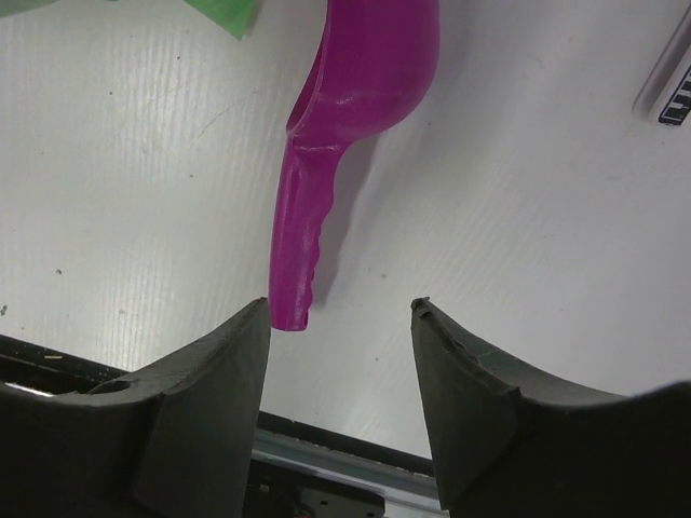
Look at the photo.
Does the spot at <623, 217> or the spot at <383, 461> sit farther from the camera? the spot at <383, 461>
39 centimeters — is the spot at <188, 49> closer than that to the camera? yes
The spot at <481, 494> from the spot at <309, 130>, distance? around 11.7 centimeters
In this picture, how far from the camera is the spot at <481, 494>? around 7.9 centimeters
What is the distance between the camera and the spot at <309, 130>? around 14.5 centimeters
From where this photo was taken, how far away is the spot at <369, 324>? around 24.9 centimeters
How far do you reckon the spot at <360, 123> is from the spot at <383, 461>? around 28.4 centimeters
